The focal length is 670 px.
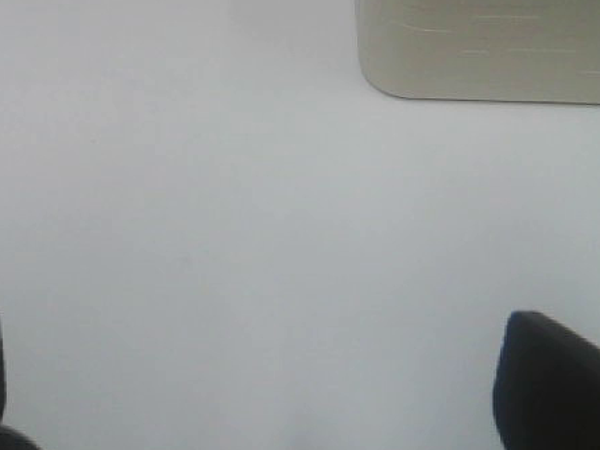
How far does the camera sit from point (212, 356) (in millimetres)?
340

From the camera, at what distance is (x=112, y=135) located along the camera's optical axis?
0.404 metres

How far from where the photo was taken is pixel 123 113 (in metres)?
0.413

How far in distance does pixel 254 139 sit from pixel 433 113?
0.370ft

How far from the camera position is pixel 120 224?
374mm

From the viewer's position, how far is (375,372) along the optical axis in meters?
0.340

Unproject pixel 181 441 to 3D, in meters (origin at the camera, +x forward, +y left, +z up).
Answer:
(0.319, 0.056, -0.101)

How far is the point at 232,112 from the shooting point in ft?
1.368

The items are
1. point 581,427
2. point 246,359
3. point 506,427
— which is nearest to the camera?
point 581,427

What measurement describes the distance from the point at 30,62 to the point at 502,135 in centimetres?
30.4

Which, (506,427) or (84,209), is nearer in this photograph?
(506,427)

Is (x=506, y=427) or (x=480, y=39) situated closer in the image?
(x=506, y=427)

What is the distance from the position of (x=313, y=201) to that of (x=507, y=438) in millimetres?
270

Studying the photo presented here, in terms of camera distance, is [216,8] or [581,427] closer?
[581,427]

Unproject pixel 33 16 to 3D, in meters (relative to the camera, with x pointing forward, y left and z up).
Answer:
(0.451, 0.185, 0.144)

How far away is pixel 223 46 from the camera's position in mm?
444

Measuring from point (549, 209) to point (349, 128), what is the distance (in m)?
0.122

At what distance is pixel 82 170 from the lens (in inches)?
15.38

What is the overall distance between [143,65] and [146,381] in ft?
0.689

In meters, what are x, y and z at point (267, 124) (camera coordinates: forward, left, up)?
(0.413, 0.020, 0.062)

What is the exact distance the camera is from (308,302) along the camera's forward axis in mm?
357

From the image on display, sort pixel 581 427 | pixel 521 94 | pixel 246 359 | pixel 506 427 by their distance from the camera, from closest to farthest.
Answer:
1. pixel 581 427
2. pixel 506 427
3. pixel 246 359
4. pixel 521 94

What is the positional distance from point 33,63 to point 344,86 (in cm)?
20.5
